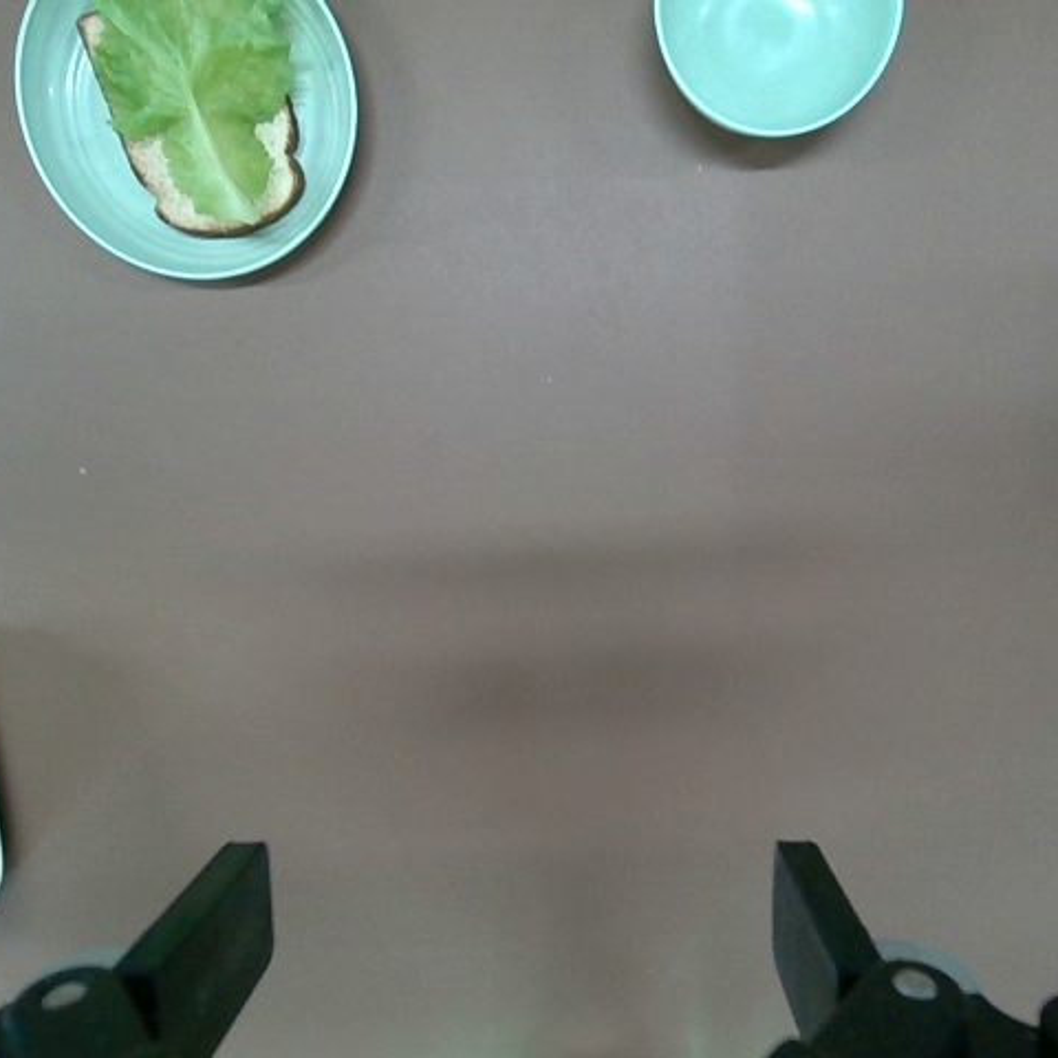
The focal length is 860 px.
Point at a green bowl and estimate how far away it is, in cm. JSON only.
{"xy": [781, 56], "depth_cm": 49.9}
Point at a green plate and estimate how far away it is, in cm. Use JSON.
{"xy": [60, 148], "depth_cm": 51.1}
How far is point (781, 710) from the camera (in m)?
0.595
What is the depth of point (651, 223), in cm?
52.9
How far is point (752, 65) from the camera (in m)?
0.500
